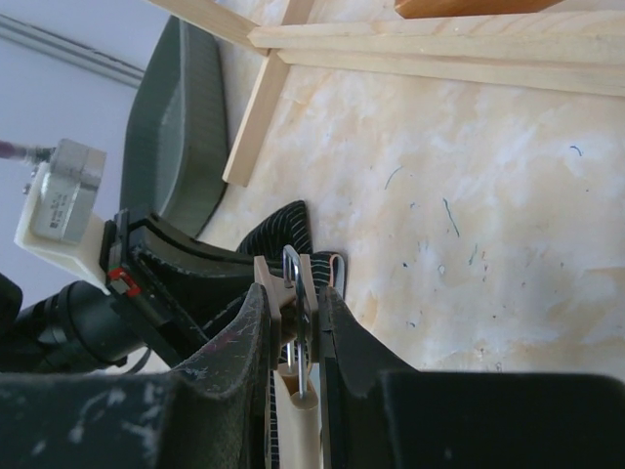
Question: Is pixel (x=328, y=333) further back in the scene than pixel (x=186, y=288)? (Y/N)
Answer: N

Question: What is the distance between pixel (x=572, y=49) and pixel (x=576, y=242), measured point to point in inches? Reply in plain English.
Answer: From pixel (x=572, y=49) to pixel (x=576, y=242) it is 3.0 in.

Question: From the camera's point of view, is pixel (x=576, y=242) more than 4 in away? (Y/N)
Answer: Y

